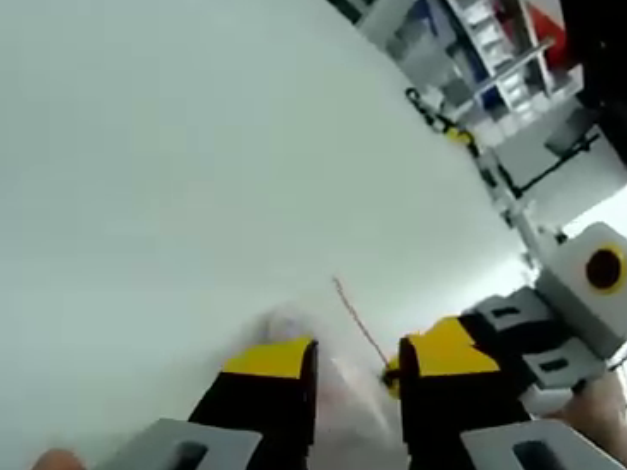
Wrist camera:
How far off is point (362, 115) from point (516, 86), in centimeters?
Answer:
Just about 400.7 centimeters.
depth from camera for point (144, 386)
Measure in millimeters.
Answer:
151 millimeters, roughly.
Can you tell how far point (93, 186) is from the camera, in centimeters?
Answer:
17.6 centimeters or so.
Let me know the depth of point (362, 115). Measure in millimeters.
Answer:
Roughly 589 millimeters from the viewpoint.
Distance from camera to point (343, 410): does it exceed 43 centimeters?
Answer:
no
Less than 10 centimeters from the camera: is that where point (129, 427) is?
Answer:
no
